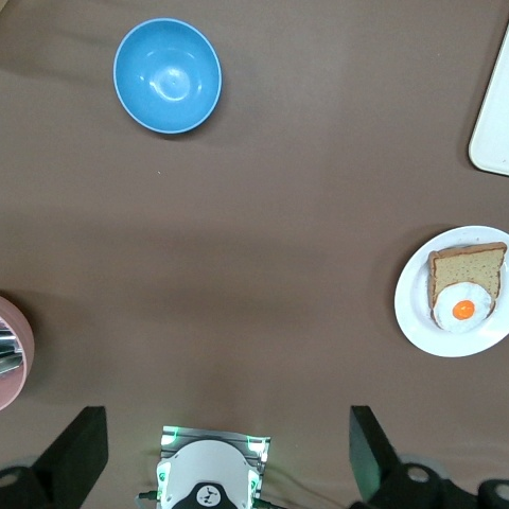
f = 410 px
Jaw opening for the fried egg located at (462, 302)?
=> 3.5 inches
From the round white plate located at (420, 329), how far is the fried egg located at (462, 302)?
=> 3.1 inches
